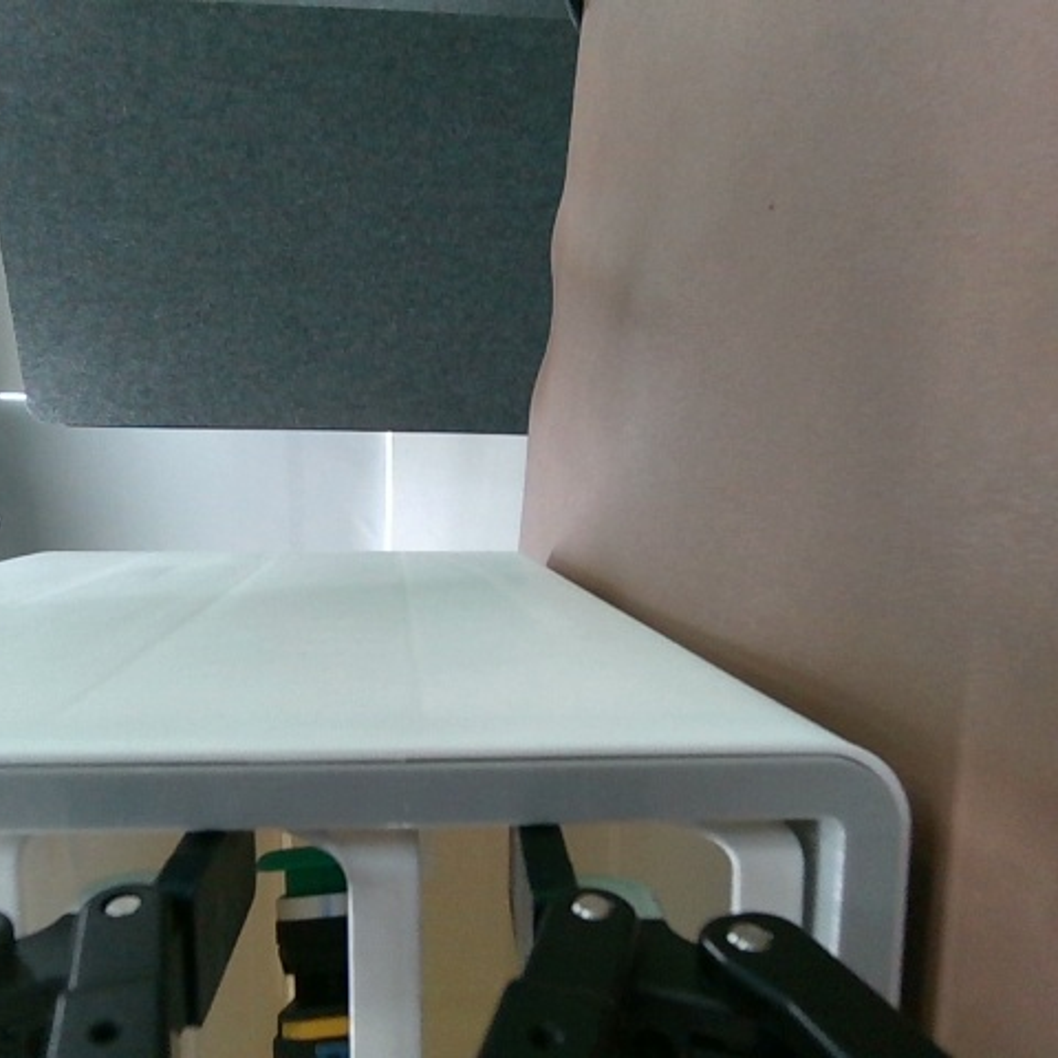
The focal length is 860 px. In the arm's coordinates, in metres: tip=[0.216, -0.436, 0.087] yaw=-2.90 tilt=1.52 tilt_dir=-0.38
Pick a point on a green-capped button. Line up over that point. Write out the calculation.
Green-capped button: pixel (300, 884)
Going straight down, the gripper lands at: (376, 861)
Offset right in the image ~ -0.065 m
Offset up in the image ~ 0.006 m (as if seen from straight overhead; perspective puts the point's pixel below the landing spot)
Image right, in the arm's axes = (cos(yaw), sin(yaw)) = (cos(-2.90), sin(-2.90)) = (-0.971, -0.239)
Image up, in the arm's axes = (-sin(yaw), cos(yaw)) = (0.239, -0.971)
Move = offset right * image right + offset up * image up = -0.065 * (-0.971, -0.239) + 0.006 * (0.239, -0.971) = (0.065, 0.010) m
New position = tip + move = (0.216, -0.436) + (0.065, 0.010) = (0.281, -0.426) m
Distance to move = sqrt(0.065**2 + 0.010**2) = 0.066 m
Lined up already (within 0.02 m)? 0.066 >= 0.02, so no
